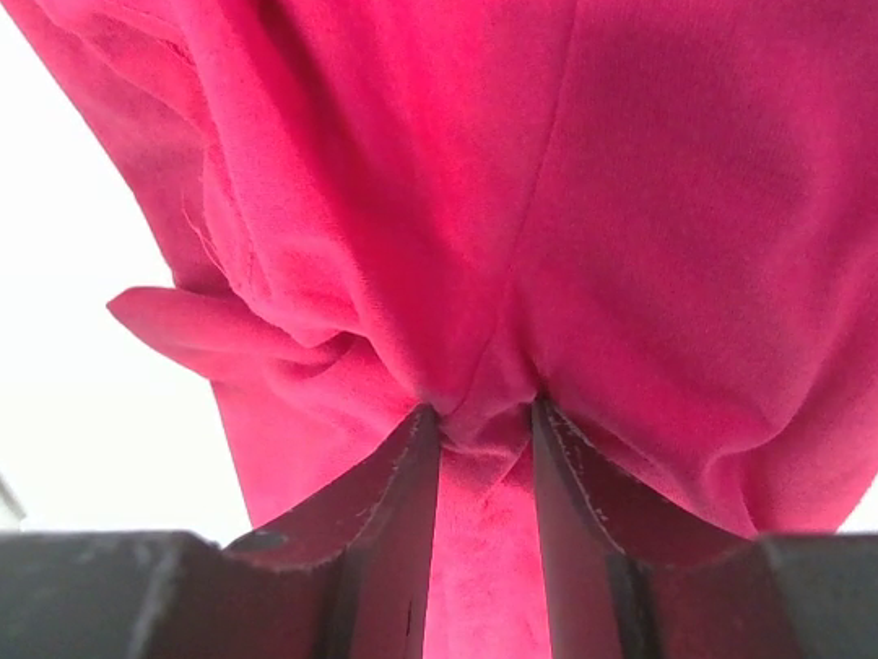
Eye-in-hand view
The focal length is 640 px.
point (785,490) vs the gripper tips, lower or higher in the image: lower
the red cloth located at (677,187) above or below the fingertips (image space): above
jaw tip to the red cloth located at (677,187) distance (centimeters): 6.9
